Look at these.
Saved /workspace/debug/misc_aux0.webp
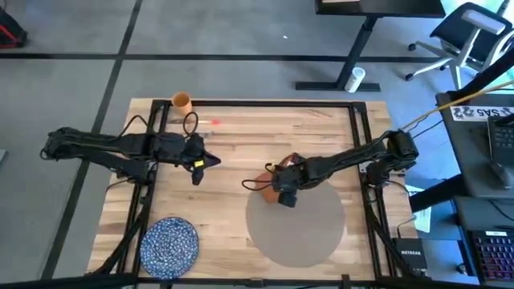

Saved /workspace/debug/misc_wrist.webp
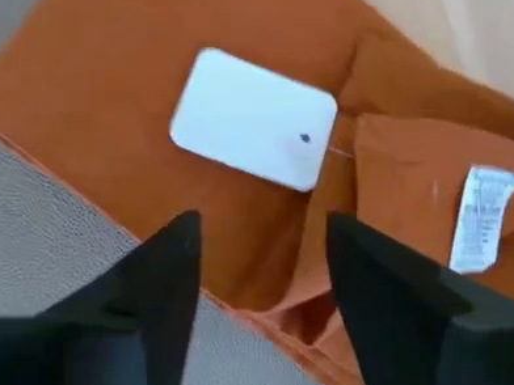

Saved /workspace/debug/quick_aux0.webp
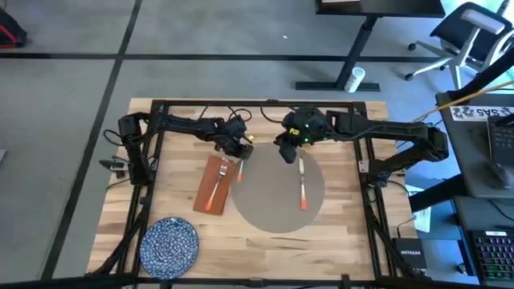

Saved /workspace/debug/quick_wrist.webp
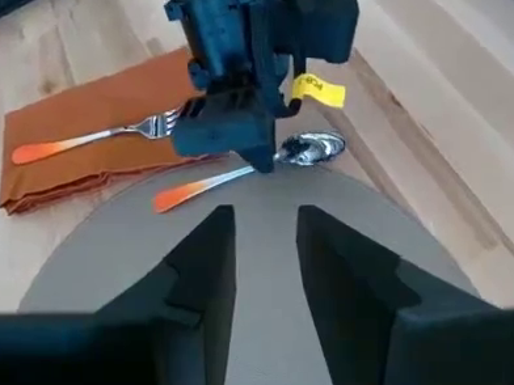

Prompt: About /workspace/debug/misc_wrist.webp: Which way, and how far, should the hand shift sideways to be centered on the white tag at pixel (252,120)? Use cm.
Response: Roughly 0.3 centimetres to the left for the white tag at pixel (252,120).

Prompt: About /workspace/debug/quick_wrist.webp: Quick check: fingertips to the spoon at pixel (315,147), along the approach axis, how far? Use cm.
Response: 24.1 centimetres more.

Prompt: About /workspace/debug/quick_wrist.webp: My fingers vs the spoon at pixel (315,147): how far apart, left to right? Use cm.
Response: 6.1 centimetres to the right, more or less.

